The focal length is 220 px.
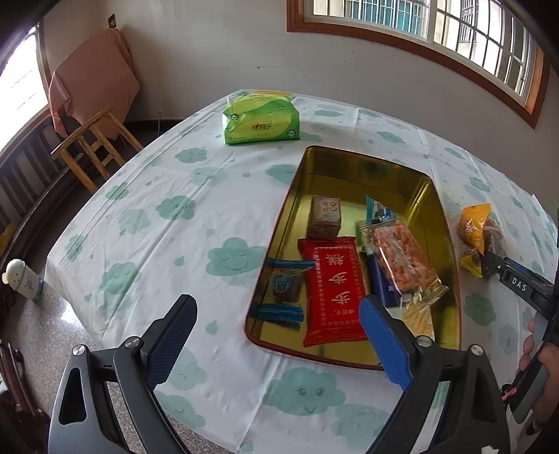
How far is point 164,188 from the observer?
0.291 m

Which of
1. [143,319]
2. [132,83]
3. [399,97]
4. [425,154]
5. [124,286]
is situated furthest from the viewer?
[132,83]

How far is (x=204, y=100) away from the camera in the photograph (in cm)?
133.1

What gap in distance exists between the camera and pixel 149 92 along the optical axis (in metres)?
1.398

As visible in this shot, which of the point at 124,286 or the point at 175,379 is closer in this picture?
the point at 175,379

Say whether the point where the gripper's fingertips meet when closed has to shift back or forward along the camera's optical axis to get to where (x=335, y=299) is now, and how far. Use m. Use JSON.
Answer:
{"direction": "forward", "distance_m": 0.046}

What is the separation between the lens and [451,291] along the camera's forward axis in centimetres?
14.6

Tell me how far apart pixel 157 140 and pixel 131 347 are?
1.551 ft

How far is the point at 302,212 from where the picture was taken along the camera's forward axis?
0.251 meters

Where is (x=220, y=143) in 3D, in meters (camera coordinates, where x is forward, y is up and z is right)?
(0.358, 0.173, -0.105)

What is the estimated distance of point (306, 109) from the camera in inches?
17.74

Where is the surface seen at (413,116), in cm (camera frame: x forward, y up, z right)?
(86.0, 65.2, 72.9)

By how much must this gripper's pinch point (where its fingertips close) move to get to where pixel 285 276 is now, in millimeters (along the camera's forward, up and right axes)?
(52, 2, 7)

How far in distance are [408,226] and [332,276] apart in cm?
13.9

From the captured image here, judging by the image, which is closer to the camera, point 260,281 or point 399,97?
point 260,281

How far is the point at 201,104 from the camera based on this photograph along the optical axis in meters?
1.376

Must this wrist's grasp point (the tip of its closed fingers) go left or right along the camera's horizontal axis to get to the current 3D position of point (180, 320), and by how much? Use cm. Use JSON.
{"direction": "left", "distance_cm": 4.5}

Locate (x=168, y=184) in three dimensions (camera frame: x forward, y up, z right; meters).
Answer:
(0.297, 0.083, -0.169)

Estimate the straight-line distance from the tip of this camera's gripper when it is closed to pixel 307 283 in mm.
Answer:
66

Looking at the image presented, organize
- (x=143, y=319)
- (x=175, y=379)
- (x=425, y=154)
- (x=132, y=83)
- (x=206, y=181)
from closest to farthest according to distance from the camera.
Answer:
1. (x=175, y=379)
2. (x=143, y=319)
3. (x=206, y=181)
4. (x=425, y=154)
5. (x=132, y=83)

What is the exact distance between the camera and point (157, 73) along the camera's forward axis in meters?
1.220

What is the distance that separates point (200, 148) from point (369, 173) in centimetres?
28.9

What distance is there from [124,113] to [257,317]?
216.9cm

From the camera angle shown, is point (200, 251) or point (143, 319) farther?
point (200, 251)

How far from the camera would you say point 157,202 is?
27.3 centimetres

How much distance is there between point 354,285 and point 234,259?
122 millimetres

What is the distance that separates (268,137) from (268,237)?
0.666 feet
